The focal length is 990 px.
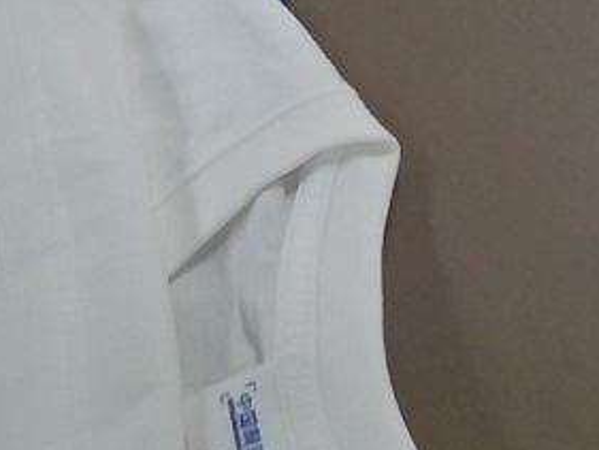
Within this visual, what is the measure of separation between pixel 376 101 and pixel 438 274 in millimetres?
60

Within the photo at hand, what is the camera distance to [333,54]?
29.8 centimetres

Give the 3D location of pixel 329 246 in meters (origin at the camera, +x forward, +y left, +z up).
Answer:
(0.241, -0.007, -0.005)

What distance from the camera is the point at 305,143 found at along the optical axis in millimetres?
253

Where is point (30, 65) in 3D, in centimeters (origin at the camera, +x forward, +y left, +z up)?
(29.5, 7.6, 4.5)

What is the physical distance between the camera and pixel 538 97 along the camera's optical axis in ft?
0.889

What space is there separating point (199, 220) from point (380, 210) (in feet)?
0.157

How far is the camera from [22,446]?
0.840 ft

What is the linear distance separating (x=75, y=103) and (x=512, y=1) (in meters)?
0.129

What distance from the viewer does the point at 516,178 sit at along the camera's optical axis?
0.259 meters

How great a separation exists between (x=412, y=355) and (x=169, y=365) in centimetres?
6.0

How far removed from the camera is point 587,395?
0.224m

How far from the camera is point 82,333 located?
261 mm

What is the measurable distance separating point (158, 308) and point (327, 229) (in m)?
0.047

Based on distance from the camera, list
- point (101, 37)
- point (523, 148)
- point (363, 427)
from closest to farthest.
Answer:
point (363, 427), point (523, 148), point (101, 37)

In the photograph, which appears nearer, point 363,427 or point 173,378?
point 363,427

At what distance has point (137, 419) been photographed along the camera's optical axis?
0.800 ft

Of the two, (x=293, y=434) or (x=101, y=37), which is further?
(x=101, y=37)

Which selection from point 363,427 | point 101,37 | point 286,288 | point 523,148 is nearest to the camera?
point 363,427

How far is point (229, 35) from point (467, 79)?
6.8 cm

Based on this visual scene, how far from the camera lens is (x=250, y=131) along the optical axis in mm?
262

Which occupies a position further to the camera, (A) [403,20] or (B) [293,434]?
(A) [403,20]

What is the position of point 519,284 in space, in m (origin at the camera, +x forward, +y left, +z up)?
(0.244, -0.055, -0.015)
